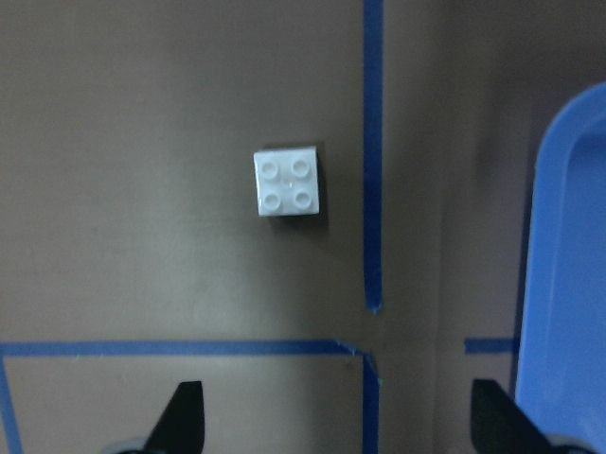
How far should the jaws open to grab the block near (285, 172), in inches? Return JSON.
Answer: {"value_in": 1.3}
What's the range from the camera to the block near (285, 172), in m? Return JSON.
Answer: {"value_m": 0.234}
